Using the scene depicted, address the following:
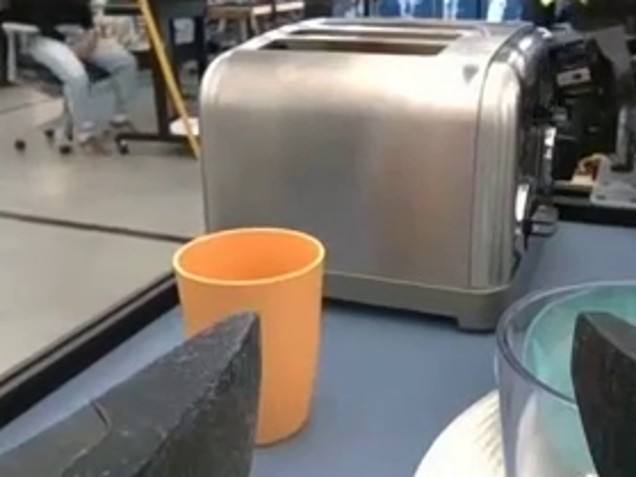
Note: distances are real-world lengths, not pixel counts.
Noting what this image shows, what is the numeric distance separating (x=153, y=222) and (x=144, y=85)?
1763 millimetres

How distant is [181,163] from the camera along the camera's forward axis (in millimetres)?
4401

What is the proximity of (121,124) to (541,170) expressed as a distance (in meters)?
4.494

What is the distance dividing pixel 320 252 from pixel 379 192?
13.2 cm

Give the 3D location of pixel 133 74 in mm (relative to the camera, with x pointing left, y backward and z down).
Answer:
(1178, -4778, -1054)

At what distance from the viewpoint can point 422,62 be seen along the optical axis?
50.1cm

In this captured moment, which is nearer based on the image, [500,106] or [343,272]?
[500,106]

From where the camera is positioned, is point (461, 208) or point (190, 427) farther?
point (461, 208)

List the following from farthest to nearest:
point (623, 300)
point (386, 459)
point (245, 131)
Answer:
point (245, 131), point (386, 459), point (623, 300)

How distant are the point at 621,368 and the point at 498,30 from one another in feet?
1.726

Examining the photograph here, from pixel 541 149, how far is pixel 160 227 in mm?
2928

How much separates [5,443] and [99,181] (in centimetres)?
382.5

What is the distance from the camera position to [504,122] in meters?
0.480

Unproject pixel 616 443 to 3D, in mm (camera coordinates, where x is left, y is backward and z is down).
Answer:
(-39, -94, 27)

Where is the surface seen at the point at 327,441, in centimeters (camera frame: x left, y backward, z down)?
(-0.6, -40.9, 11.2)

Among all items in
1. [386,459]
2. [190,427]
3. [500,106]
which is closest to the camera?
[190,427]

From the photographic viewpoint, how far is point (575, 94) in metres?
0.567

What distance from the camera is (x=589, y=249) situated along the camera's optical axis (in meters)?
0.656

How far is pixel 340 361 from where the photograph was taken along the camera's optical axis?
489 mm

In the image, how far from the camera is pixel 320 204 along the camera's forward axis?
0.535m

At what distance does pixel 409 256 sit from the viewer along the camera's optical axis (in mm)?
521

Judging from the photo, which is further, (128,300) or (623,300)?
(128,300)

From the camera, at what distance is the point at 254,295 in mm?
362
